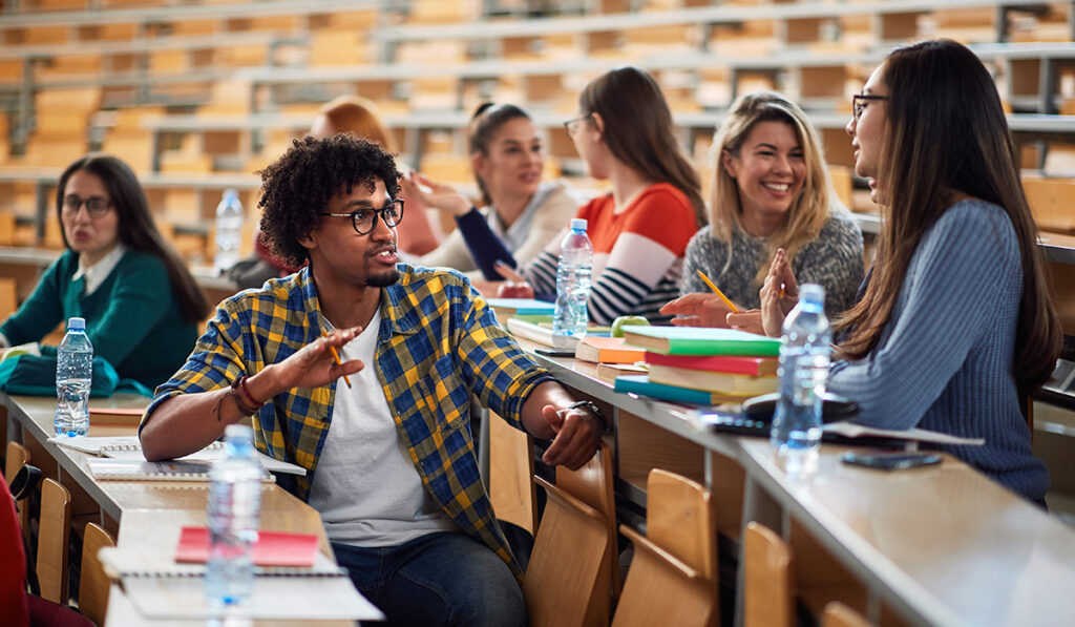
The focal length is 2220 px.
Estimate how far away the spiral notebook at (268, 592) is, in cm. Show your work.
Opposite edges: (101, 551), (382, 616)
Physical span ≈ 32.5 cm
Span in the image = sqrt((382 - 101)^2 + (616 - 551)^2) = 288 px
Depth = focal length * physical span / span in the image = 2220 * 32.5 / 288 = 250.5 cm
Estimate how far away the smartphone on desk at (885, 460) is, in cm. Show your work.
Opposite edges: (840, 461), (942, 461)
Physical span ≈ 12.0 cm
Span in the image = 942 - 840 = 102 px
Depth = focal length * physical span / span in the image = 2220 * 12.0 / 102 = 261.2 cm
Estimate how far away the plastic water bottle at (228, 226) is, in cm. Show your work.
Opposite edges: (229, 188), (227, 270)
Physical span ≈ 25.0 cm
Span in the image = sqrt((229 - 227)^2 + (270 - 188)^2) = 82 px
Depth = focal length * physical span / span in the image = 2220 * 25.0 / 82 = 676.8 cm
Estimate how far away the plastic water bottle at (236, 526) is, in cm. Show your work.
Opposite edges: (240, 425), (226, 605)
Physical span ≈ 20.5 cm
Span in the image = sqrt((240 - 226)^2 + (605 - 425)^2) = 181 px
Depth = focal length * physical span / span in the image = 2220 * 20.5 / 181 = 251.4 cm
